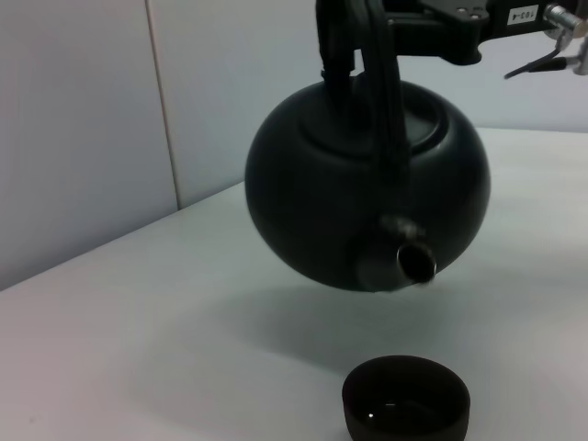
Compute the depth difference, the point at (197, 185) minus the teapot @ (358, 197). Answer in meters. Reply in plain English.
Looks like 0.353 m.
At what distance from the camera does the cup @ (404, 401) appear in meters? Reply in plain English.
Depth: 0.243 m.
If I'm looking through this camera, how far away is the point at (103, 372) in meters? Reply in plain English.
Around 0.311 m.
What distance separates the point at (503, 233) from the camera in meters? Reply in plain English.
Around 0.433 m.
If I'm looking through this camera, how far away is the point at (214, 98) in meters? Reply in plain English.
About 0.572 m from the camera.
Depth of the point at (293, 203) from the viewer in meters? Reply in plain English.
It's about 0.236 m away.
how far apart the cup @ (404, 401) and the teapot @ (358, 197)
Answer in meters. Reply in plain English.
Roughly 0.092 m.
Measure how far the point at (103, 372) and the point at (503, 233) are from each other. Answer in meters. Reply in plain English.
About 0.302 m apart.
